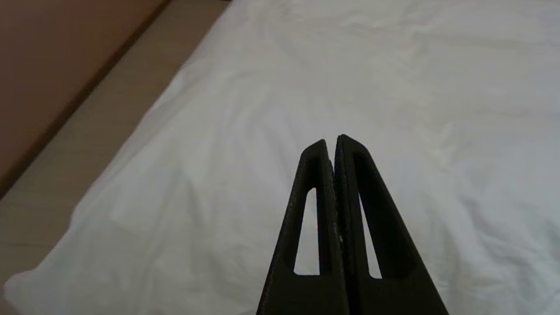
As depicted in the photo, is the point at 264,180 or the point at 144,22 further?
the point at 144,22

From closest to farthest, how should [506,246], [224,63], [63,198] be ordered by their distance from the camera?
1. [506,246]
2. [224,63]
3. [63,198]

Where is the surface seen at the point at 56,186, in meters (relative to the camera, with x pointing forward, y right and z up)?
(1.288, -0.695, -0.090)

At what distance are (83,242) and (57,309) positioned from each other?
5.79 inches

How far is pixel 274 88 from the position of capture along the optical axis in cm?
59.1

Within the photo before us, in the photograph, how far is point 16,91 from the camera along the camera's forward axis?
132.5 cm

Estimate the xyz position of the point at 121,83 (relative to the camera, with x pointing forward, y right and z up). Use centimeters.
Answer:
(175.4, -66.6, 31.1)

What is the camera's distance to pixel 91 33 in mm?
1705

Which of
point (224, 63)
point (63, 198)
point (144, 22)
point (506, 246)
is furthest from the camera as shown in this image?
point (144, 22)

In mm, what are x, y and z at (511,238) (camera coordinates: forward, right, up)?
(472, 278, -97)

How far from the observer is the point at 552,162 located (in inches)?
20.10

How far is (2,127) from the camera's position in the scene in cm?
127.4

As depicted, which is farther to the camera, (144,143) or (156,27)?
(156,27)

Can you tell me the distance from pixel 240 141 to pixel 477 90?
1.312 ft

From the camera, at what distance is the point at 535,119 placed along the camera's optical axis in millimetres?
584

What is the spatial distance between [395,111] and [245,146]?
22.4 centimetres

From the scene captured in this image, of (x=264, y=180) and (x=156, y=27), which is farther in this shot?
(x=156, y=27)

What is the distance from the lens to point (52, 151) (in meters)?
1.414

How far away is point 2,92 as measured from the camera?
4.165 feet

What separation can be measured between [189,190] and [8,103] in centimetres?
108.3

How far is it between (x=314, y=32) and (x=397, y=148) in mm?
347

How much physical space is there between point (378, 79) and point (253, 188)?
28.7cm

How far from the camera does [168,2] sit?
2447mm
